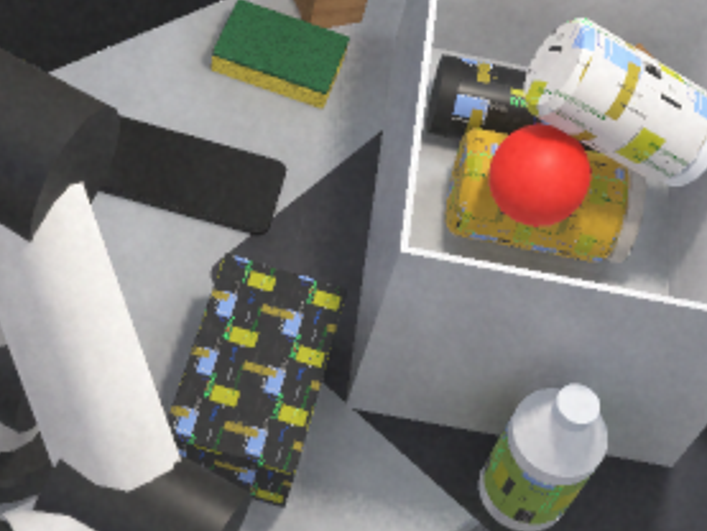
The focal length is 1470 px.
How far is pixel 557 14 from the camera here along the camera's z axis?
4.192 ft

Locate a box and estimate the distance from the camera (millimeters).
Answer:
[256, 376], 1054 millimeters

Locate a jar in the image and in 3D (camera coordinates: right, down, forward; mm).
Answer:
(624, 103), at (194, -116, 1061)

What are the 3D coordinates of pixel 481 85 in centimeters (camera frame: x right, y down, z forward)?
(10.6, -14.9, 122.7)

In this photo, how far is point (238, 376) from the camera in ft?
3.452

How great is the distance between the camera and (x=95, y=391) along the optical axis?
0.799m

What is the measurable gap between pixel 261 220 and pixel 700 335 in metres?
0.381

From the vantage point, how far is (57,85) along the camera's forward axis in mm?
791

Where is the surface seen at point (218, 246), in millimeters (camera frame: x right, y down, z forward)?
(-109, -15, 1183)

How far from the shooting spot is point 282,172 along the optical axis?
4.010 ft

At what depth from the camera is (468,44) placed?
1.322 m

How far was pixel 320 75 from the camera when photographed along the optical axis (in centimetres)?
126.1

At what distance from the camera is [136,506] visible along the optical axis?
80.3cm
